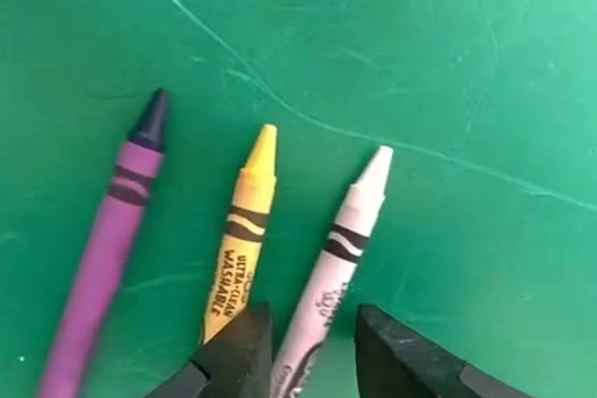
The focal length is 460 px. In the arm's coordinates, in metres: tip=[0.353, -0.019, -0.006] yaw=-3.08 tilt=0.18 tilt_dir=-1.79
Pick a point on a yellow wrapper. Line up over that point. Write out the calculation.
Yellow wrapper: pixel (234, 268)
Spot straight below the gripper: (323, 329)
Error right in the picture ~ -0.021 m
Error up in the picture ~ 0.016 m
Picture right, in the arm's axes = (cos(yaw), sin(yaw)) = (cos(-3.08), sin(-3.08)) = (-0.998, -0.062)
Picture up, in the arm's axes = (-sin(yaw), cos(yaw)) = (0.062, -0.998)
Move = error right * picture right + error up * picture up = -0.021 * (-0.998, -0.062) + 0.016 * (0.062, -0.998) = (0.022, -0.015) m
Target = tip + move = (0.353, -0.019) + (0.022, -0.015) = (0.375, -0.034) m
Length of the move = sqrt(0.022**2 + (-0.015)**2) = 0.027 m
Lined up already (within 0.02 m)? 0.027 >= 0.02, so no
